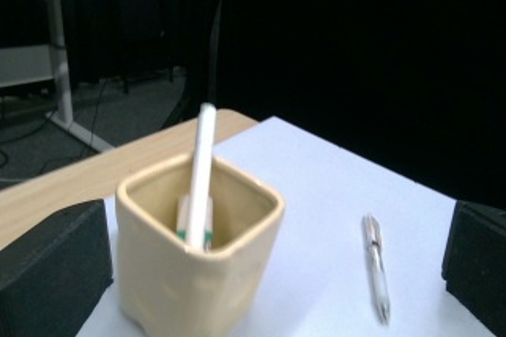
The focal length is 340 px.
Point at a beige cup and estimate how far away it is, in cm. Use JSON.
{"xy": [186, 287], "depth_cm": 17.9}
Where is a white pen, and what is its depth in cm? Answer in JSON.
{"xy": [374, 243], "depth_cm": 36.0}
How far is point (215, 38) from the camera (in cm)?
136.6
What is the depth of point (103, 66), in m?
2.12
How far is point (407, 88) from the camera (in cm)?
114.0
